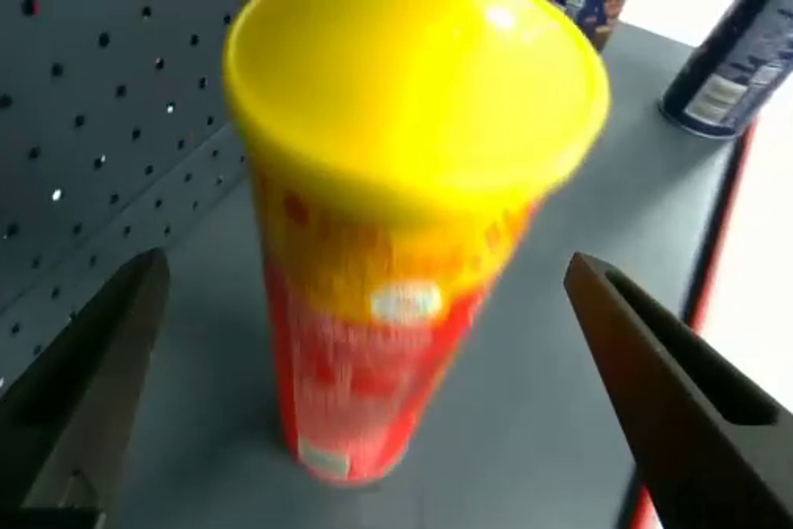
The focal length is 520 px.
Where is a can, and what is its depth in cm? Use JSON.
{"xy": [763, 36], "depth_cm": 34.7}
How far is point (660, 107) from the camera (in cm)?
42.1
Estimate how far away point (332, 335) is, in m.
0.137
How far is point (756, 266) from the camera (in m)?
0.336
